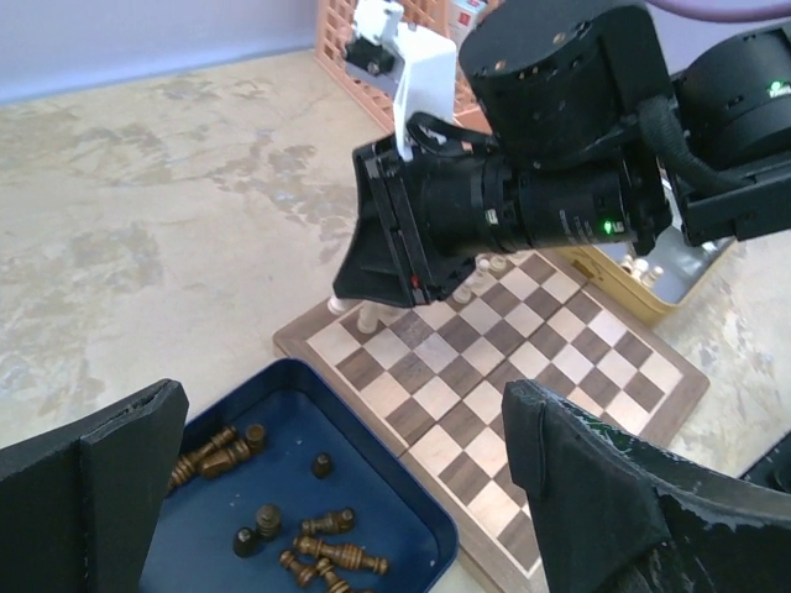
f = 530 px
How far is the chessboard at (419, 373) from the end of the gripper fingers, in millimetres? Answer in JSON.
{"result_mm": 300}
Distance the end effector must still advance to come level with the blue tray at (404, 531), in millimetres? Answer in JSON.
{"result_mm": 56}
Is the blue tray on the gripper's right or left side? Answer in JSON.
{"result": "right"}
